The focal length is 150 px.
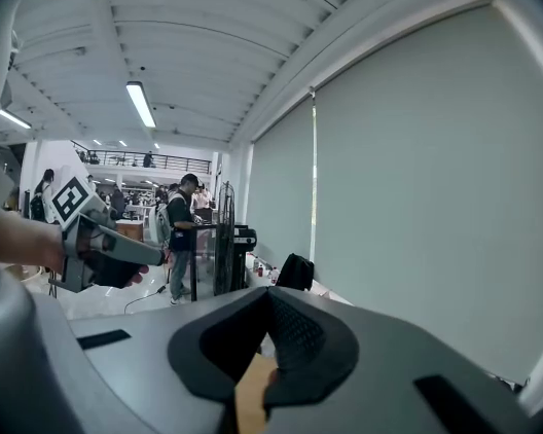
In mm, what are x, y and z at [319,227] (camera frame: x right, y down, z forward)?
(437, 99, 1386)

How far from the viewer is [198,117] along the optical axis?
8.440 feet

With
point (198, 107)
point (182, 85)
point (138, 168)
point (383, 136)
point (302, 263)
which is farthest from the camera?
point (138, 168)

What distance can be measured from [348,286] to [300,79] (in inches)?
80.12

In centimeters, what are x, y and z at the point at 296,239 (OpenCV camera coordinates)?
(27.3, 24.0, 166.5)

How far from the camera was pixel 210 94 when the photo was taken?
6.309ft

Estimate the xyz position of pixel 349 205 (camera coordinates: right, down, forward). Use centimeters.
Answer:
(58.4, -8.8, 109.8)

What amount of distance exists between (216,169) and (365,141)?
413.4cm

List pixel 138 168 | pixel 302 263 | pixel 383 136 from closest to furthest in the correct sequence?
1. pixel 383 136
2. pixel 302 263
3. pixel 138 168

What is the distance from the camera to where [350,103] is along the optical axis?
1026mm

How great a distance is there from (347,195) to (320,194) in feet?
0.981

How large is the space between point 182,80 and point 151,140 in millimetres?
2193

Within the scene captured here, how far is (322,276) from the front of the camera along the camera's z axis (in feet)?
4.324

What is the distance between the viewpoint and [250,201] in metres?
2.922

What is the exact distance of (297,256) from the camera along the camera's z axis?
4.841 ft

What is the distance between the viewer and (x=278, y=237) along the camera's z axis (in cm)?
200.5

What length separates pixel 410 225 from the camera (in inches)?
27.30

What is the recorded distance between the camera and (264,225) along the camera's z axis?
2.347 metres

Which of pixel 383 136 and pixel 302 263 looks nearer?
pixel 383 136

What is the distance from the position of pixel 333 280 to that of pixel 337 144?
1.139 m

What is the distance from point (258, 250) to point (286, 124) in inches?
76.18

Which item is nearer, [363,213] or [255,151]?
[363,213]

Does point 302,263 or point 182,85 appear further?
point 182,85
